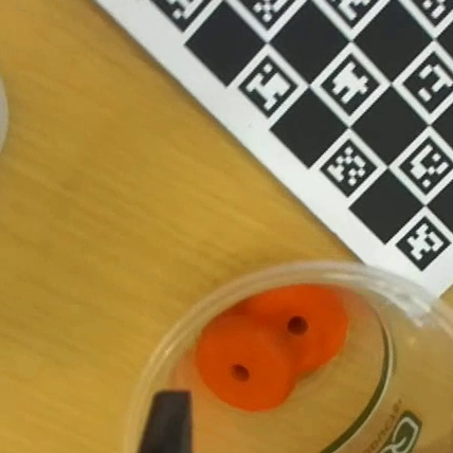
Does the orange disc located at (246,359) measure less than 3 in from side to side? yes
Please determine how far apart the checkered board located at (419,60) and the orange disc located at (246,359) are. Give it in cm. 11.9 cm
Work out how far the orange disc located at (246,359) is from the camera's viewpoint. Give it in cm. 27.4 cm
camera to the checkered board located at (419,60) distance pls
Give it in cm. 26.6 cm
